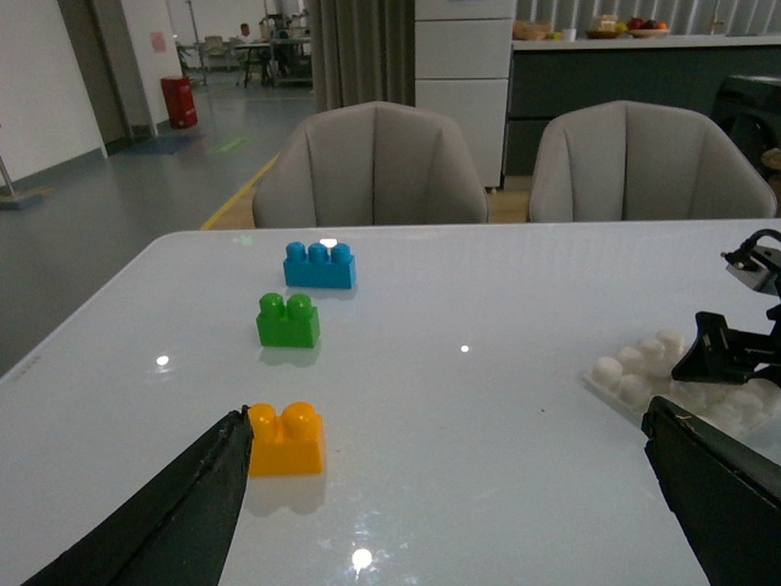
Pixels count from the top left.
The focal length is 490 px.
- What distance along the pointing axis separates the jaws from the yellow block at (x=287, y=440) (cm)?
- 20.0 cm
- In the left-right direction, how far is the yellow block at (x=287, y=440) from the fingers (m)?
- 0.090 m left
